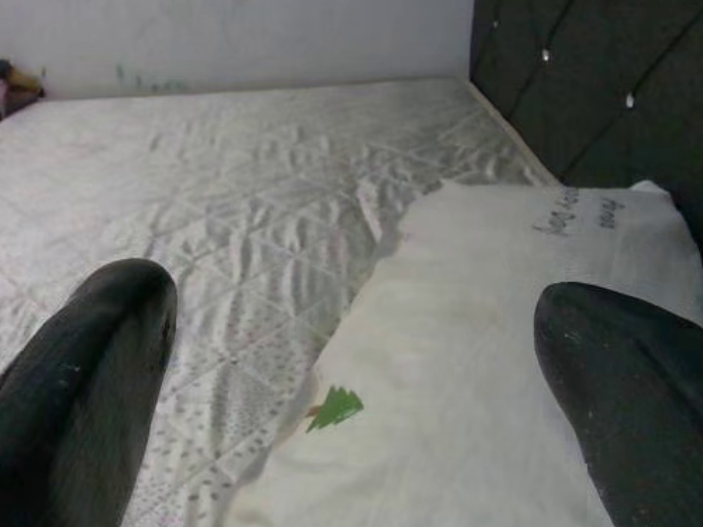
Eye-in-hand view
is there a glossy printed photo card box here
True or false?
false
What's the camera depth reading for the small green scrap (mm)? Roughly is fine. Write "skip" for anything that's not in the picture.
410mm
